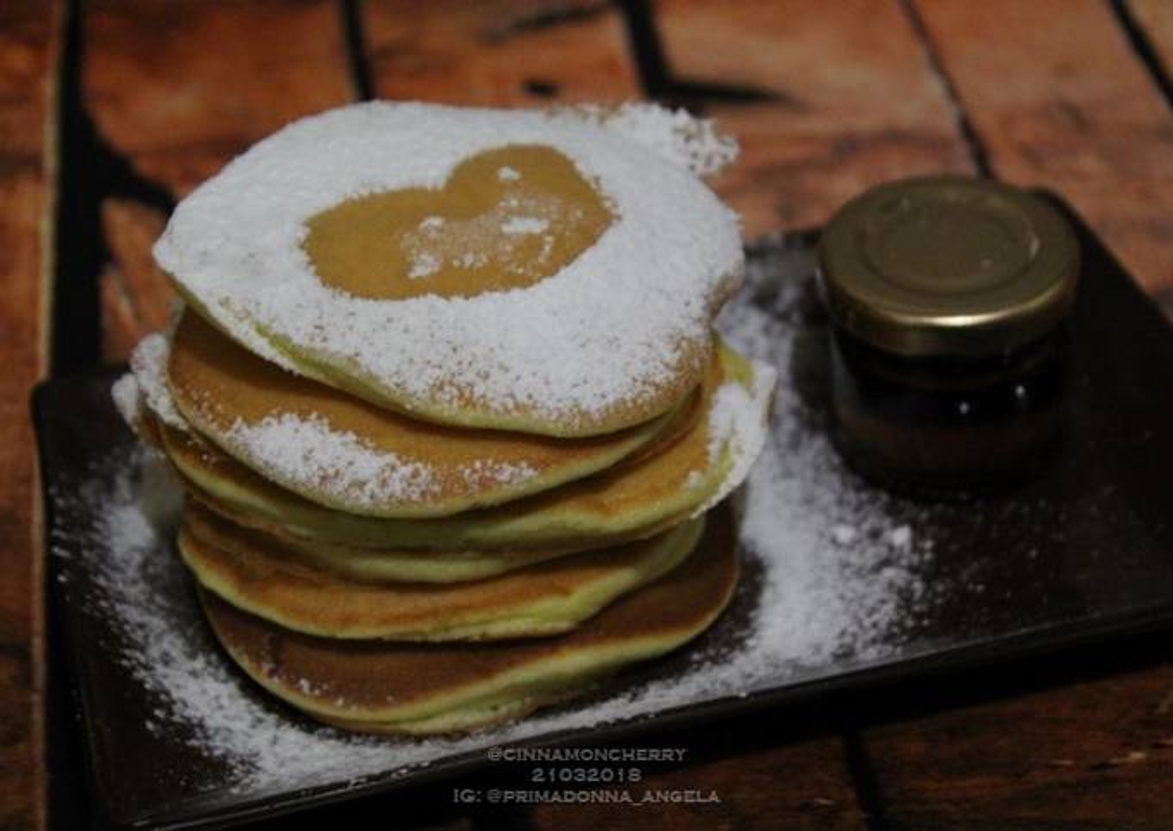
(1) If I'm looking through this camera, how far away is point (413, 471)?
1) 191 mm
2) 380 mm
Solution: 2
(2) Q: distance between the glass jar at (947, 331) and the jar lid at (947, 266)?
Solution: 17 mm
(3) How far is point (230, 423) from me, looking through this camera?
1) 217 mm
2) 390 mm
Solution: 2
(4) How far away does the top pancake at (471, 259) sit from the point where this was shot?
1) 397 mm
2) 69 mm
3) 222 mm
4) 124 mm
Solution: 1
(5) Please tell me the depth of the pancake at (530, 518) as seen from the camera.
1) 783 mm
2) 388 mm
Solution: 2
